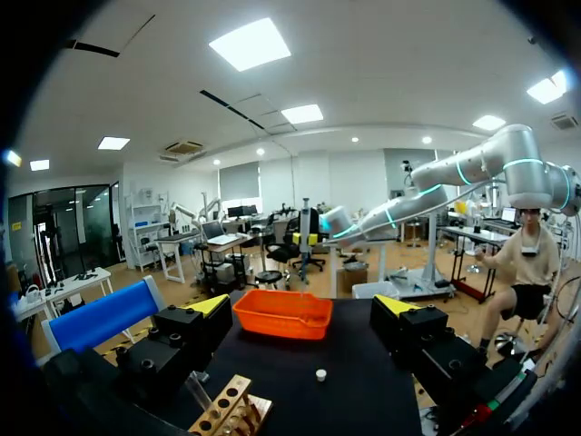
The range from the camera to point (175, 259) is 155.4 inches.
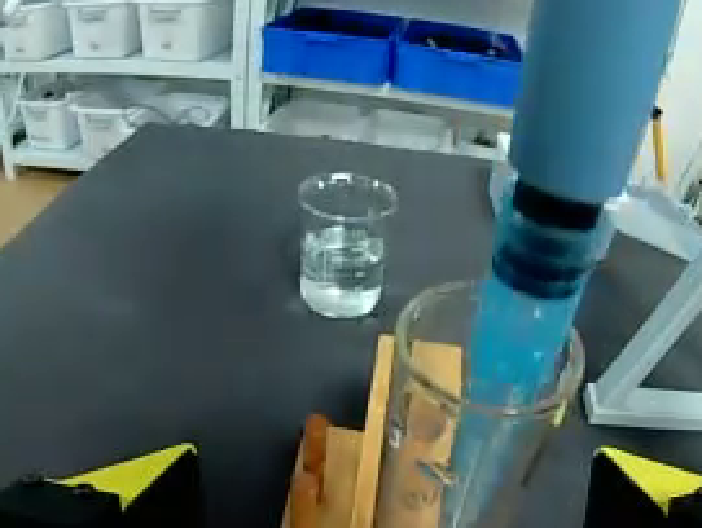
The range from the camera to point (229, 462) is 10.8 inches.
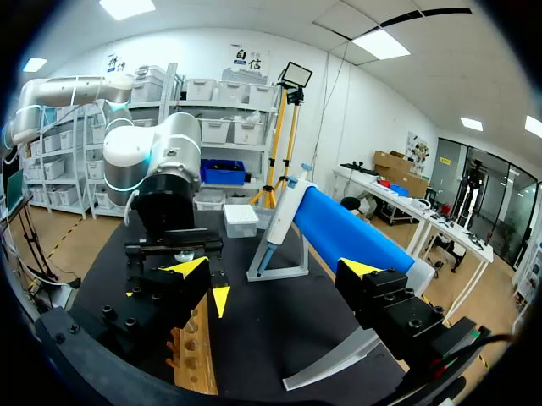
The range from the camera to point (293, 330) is 11.3 inches.
